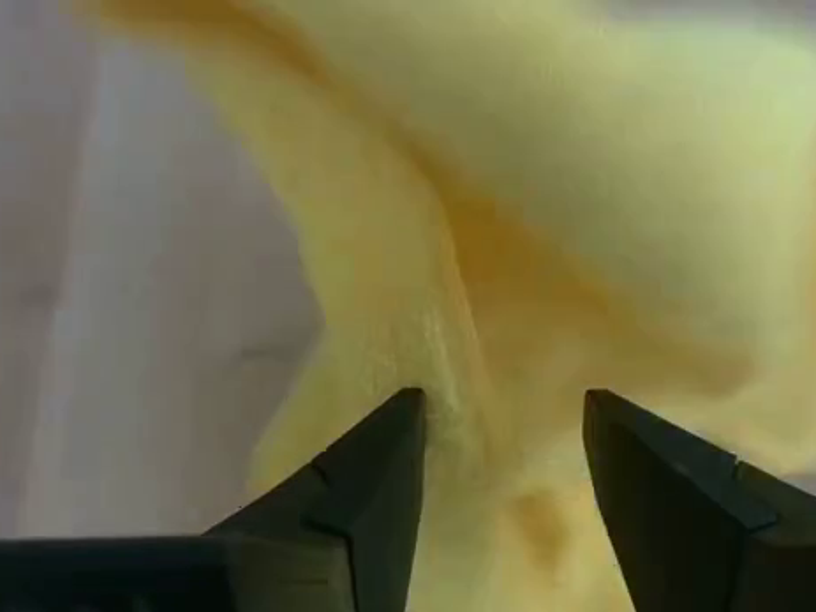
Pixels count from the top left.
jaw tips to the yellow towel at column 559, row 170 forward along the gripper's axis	5.4 cm
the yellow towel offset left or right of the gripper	Right 1.3 cm
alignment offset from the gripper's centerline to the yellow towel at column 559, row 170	Right 1.3 cm and up 3.9 cm
